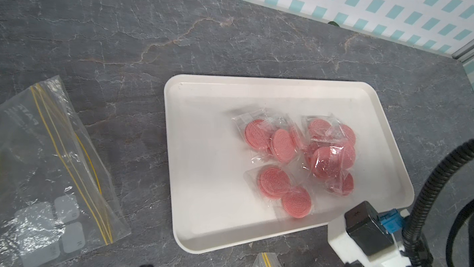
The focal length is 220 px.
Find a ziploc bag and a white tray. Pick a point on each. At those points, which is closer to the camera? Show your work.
Ziploc bag: at (21, 206), depth ≈ 23.8 cm
White tray: at (219, 214), depth ≈ 29.1 cm
Comparison: 23.8 < 29.1
Closer to the camera: ziploc bag
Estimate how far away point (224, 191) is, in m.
0.304
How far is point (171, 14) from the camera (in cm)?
38.0
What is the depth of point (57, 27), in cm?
31.3
